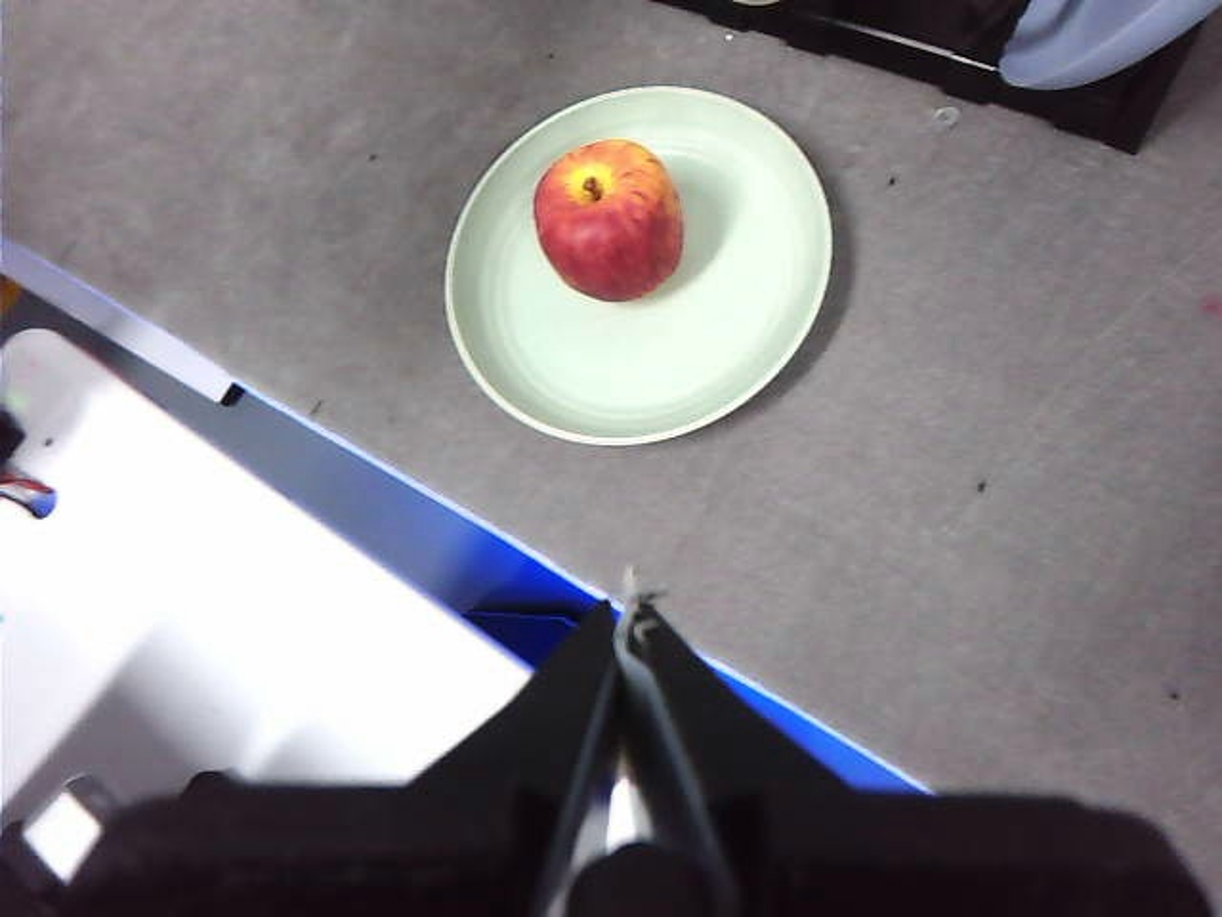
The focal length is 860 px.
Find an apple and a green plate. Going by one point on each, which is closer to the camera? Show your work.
Apple: at (608, 214), depth ≈ 39.5 cm
Green plate: at (592, 371), depth ≈ 44.5 cm
Comparison: 39.5 < 44.5
Closer: apple
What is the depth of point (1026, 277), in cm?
41.6
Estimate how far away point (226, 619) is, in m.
0.45
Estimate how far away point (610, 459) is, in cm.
43.7
